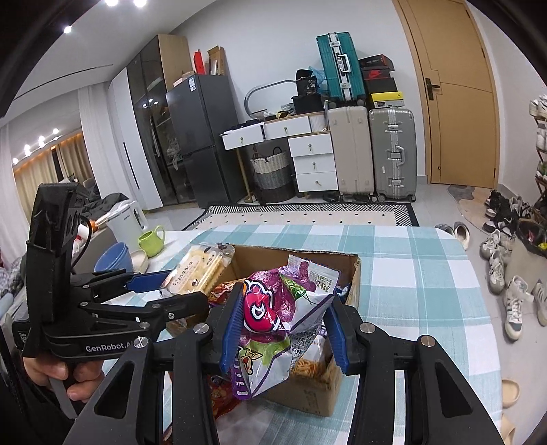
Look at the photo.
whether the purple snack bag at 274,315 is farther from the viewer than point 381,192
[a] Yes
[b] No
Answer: b
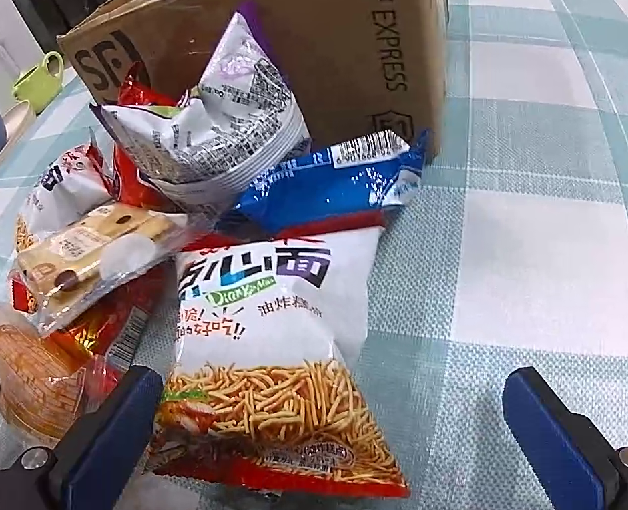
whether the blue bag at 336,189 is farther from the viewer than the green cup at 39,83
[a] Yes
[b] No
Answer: b
